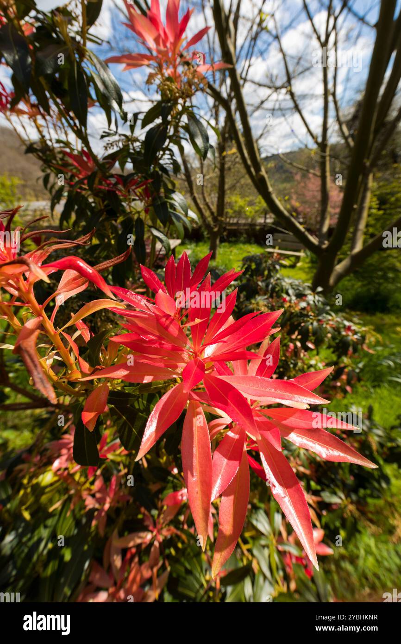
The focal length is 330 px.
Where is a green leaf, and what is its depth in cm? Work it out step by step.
Pixel: (78, 92)
Edge pixels: (74, 59), (84, 127)
Span in the image = √((84 - 74)² + (127 - 59)²) = 69 px
True span ≈ 7.8 cm
Distance from the camera = focal length × true span / span in the image = 330 × 7.8 / 69 = 37.3 cm
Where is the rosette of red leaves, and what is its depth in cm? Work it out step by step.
Pixel: (225, 396)
Edge pixels: (145, 268), (315, 564)
Span in the image = √((315 - 145)² + (564 - 268)²) = 341 px
True span ≈ 20.7 cm
Distance from the camera = focal length × true span / span in the image = 330 × 20.7 / 341 = 20.0 cm
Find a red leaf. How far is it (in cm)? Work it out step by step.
Pixel: (197, 467)
Edge pixels: (192, 400), (203, 548)
Span in the image = √((203 - 192)² + (548 - 400)²) = 148 px
True span ≈ 8.3 cm
Distance from the camera = focal length × true span / span in the image = 330 × 8.3 / 148 = 18.5 cm
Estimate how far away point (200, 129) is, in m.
0.414
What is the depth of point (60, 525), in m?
0.481
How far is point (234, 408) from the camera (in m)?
0.184
